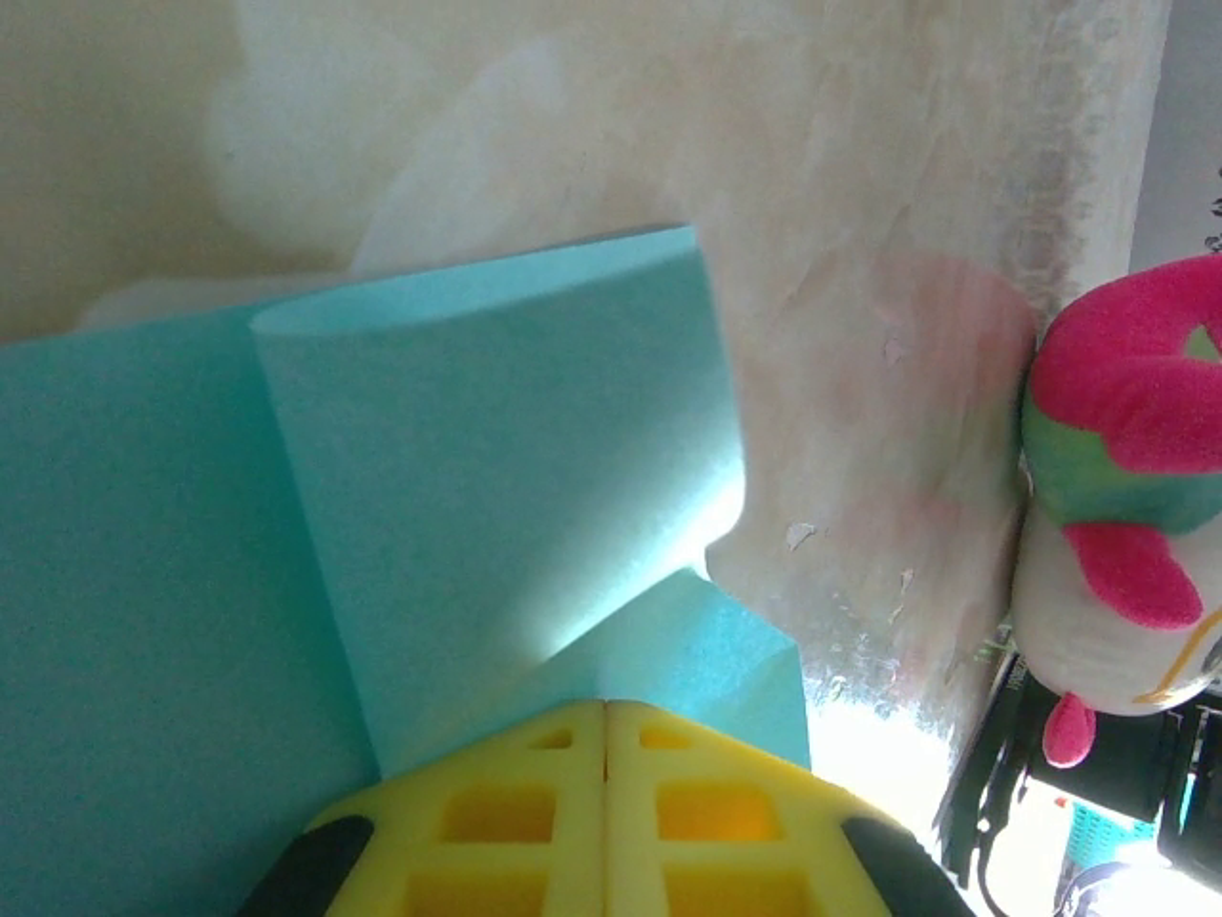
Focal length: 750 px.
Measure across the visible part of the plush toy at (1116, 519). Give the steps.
Actual size ~ 17.4 cm
Endpoints: (1116, 281), (1116, 713)
Size in the image = 713 - 281 = 432 px
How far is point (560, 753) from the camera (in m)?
0.076
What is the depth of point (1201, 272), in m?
0.268
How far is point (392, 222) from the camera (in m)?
0.064
